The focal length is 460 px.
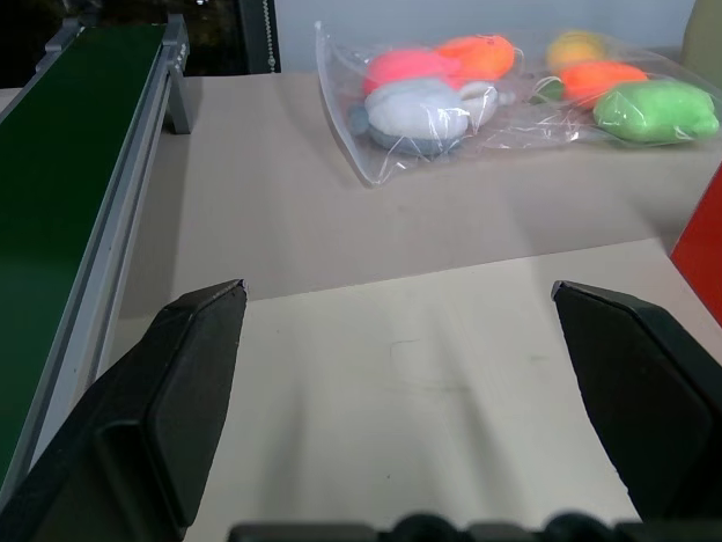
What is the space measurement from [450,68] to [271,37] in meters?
0.376

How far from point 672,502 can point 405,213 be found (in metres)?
0.268

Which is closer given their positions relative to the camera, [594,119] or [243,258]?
[243,258]

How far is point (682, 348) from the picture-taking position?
0.069 meters

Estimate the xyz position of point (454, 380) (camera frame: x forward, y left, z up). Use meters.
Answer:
(0.214, -0.044, -0.052)

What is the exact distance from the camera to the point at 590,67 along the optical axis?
1.438 ft

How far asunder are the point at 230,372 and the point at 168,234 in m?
0.242

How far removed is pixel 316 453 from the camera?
0.616 feet

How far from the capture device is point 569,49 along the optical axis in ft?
1.585

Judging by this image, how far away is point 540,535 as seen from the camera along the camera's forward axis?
54 millimetres

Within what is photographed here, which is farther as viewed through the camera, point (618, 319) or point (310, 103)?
point (310, 103)

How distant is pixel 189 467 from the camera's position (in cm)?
6.9

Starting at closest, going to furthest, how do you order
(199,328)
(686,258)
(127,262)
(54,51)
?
(199,328) < (127,262) < (686,258) < (54,51)

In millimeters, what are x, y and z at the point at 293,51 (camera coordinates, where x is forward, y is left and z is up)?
(709, 106, 344)

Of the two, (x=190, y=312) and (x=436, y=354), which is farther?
(x=436, y=354)

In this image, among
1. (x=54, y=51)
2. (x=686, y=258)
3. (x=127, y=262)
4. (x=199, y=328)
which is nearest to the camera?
(x=199, y=328)

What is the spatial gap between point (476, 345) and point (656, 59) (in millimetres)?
463

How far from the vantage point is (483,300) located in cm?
25.5

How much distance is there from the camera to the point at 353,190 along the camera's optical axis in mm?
346

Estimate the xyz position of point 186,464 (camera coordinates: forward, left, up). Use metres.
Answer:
(0.068, 0.026, -0.029)

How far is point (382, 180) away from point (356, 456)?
0.222 m

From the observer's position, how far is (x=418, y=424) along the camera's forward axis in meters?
0.198

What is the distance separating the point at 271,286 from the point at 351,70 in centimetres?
28.7
